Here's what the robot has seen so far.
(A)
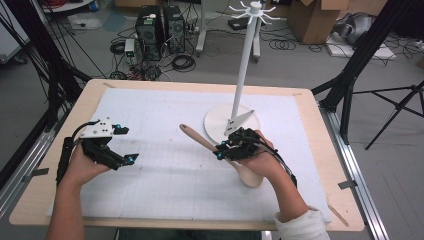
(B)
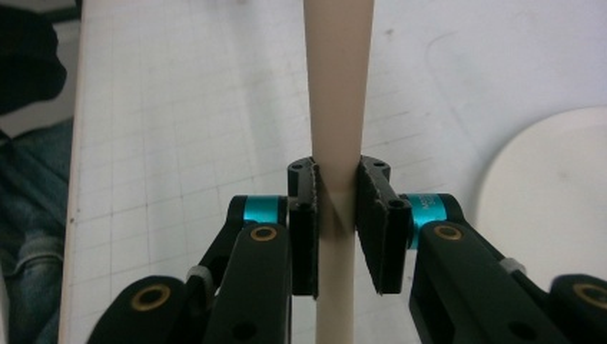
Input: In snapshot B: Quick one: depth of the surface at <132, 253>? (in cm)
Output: 19 centimetres
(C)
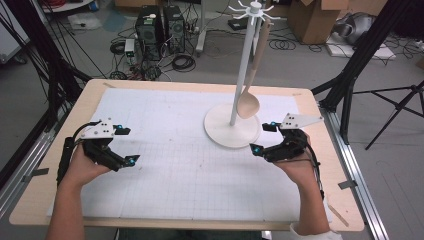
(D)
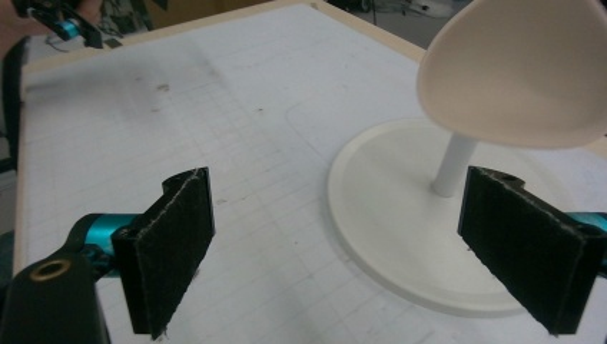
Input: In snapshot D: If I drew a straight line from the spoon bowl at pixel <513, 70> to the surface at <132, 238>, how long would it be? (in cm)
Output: 22 centimetres
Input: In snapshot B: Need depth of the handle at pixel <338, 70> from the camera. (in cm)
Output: 8 centimetres
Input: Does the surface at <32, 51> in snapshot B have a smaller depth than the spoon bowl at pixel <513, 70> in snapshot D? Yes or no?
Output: no
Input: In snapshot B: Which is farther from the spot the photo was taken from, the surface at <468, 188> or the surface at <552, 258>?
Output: the surface at <468, 188>
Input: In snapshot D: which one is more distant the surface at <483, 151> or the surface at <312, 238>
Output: the surface at <483, 151>
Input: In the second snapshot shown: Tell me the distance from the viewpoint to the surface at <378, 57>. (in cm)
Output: 25 centimetres
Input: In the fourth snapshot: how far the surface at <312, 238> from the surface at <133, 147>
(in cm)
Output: 23 centimetres
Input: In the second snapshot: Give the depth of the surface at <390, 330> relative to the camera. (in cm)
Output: 17 centimetres
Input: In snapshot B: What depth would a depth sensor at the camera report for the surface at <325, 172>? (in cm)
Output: 10 centimetres
